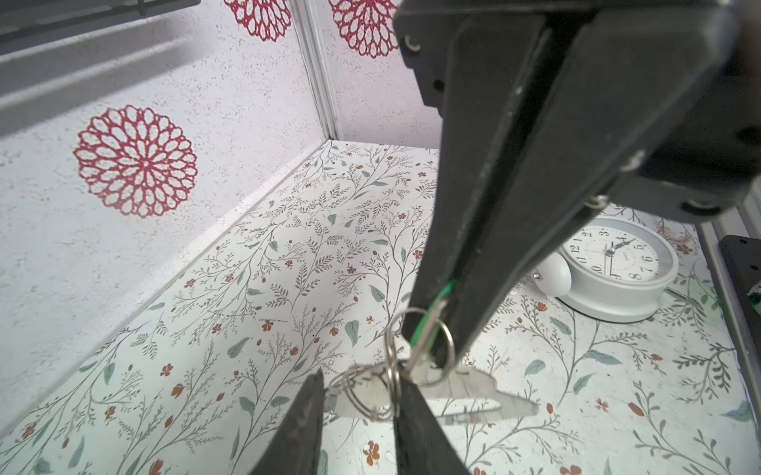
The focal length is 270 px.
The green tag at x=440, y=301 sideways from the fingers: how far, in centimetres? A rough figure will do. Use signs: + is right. +2
